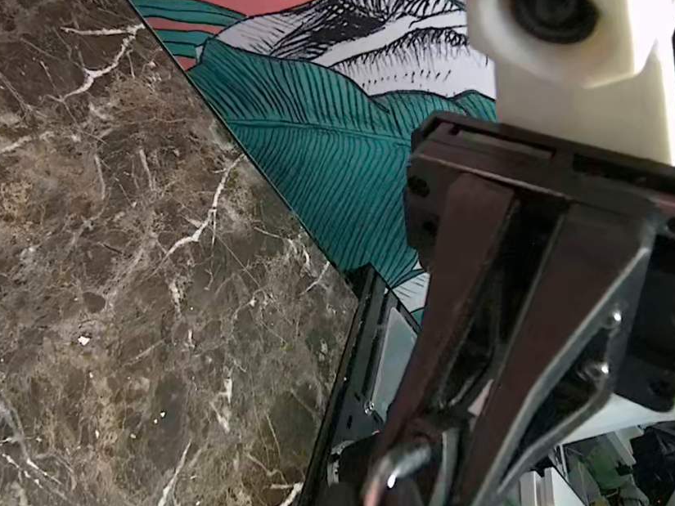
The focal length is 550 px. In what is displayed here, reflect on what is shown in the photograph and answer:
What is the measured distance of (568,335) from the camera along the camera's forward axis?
0.422ft

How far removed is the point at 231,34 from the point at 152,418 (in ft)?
1.459

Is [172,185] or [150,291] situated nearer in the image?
[150,291]

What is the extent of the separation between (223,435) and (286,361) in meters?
0.115

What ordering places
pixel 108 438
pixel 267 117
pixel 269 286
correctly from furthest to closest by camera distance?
pixel 267 117 → pixel 269 286 → pixel 108 438

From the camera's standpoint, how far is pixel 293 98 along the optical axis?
0.701 metres

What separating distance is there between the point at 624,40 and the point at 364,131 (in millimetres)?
616

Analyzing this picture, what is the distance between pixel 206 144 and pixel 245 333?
0.681 feet

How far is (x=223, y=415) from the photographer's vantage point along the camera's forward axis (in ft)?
1.599

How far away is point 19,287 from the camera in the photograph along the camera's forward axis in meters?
0.392

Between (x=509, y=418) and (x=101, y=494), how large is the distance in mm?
338

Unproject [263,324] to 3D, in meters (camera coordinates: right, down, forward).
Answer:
(-0.074, 0.064, 0.573)

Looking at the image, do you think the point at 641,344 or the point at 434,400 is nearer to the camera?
the point at 434,400

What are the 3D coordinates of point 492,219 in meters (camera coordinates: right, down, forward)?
(0.042, -0.009, 0.147)

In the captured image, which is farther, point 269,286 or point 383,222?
point 383,222

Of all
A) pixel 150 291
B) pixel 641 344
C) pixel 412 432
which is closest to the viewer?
pixel 412 432

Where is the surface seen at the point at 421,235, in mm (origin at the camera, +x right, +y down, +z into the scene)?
(30, -7, 193)

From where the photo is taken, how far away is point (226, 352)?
51.8 cm

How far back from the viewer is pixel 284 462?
521 millimetres

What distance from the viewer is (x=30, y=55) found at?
476 millimetres

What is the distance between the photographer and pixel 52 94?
478 millimetres

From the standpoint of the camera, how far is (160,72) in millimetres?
606

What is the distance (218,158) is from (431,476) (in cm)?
54.8
